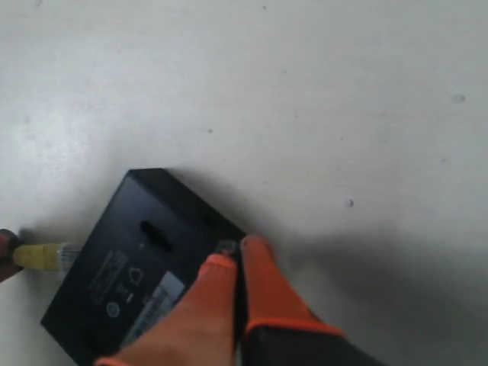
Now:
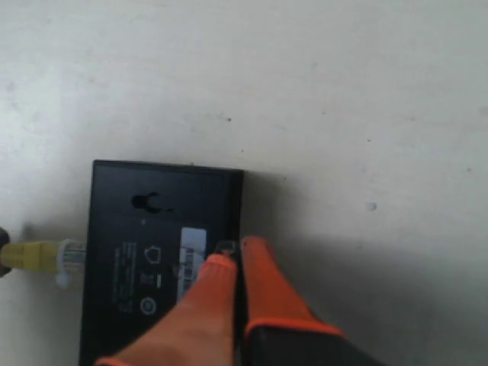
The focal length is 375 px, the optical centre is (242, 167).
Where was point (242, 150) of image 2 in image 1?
[223, 159]
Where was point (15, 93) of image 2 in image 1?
[30, 125]
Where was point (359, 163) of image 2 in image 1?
[332, 162]
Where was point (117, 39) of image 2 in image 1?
[109, 68]
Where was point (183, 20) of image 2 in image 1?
[163, 43]
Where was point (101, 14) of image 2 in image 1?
[94, 47]
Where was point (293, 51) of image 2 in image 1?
[262, 61]
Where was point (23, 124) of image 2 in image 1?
[38, 152]
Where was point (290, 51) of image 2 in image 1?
[259, 61]
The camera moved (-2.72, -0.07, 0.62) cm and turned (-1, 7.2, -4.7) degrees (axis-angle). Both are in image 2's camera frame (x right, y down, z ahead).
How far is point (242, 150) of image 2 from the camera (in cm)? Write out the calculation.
Match in image 1: (223, 159)
Lens distortion: small
Without the rotation = (223, 159) rotated by (1, -7.2, 4.7) degrees = (176, 149)
Shift in x = 176 - 242 = -66 px
Pixels from centre = 176 - 242 = -66 px
Depth = (focal length * move right - pixels from centre * move ahead) / shift = (375 * (-2.72) - (-66) * 0.62) / (-66) = (-1020 - (-40.92)) / (-66) = -979.08 / (-66) = 14.8 cm
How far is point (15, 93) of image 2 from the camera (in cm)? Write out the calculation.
Match in image 1: (30, 125)
Lens distortion: small
Without the rotation = (30, 125) rotated by (1, -7.2, 4.7) degrees = (-33, 94)
Shift in x = -33 - 15 = -48 px
Pixels from centre = -33 - 242 = -275 px
Depth = (focal length * move right - pixels from centre * move ahead) / shift = (375 * (-2.72) - (-275) * 0.62) / (-48) = (-1020 - (-170.5)) / (-48) = -849.5 / (-48) = 17.7 cm
